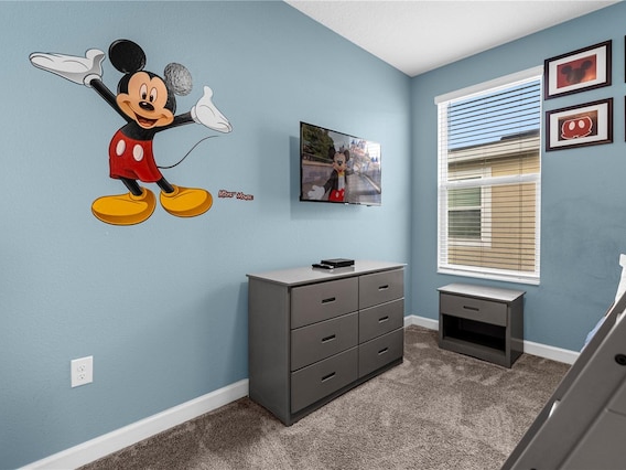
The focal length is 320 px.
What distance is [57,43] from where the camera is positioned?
4.69 ft

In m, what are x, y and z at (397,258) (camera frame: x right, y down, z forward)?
(0.87, 0.25, 3.33)

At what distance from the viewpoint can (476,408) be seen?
190 centimetres

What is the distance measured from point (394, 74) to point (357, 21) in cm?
87

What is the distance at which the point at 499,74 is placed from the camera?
2.85m

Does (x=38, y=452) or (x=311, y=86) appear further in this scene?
(x=311, y=86)

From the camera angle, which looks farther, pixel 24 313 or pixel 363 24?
pixel 363 24

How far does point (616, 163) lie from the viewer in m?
2.30

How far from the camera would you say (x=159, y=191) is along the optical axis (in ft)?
5.68

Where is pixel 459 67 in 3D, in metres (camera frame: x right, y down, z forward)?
(1.40, -1.60, 3.09)

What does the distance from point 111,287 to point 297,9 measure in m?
2.22

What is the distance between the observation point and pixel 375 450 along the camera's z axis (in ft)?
5.13

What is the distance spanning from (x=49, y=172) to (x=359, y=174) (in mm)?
2024

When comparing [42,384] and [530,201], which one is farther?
[530,201]

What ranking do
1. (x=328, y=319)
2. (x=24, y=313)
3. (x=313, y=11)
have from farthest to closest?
(x=313, y=11)
(x=328, y=319)
(x=24, y=313)

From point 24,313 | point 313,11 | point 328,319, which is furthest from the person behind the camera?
point 313,11

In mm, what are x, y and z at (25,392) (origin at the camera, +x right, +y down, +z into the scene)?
(-1221, 669, 1383)

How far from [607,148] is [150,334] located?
129 inches

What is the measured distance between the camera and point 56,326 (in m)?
1.45

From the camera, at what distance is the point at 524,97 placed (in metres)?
2.76

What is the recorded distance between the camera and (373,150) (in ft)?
9.25

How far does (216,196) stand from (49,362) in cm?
111

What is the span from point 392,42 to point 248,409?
3028 millimetres
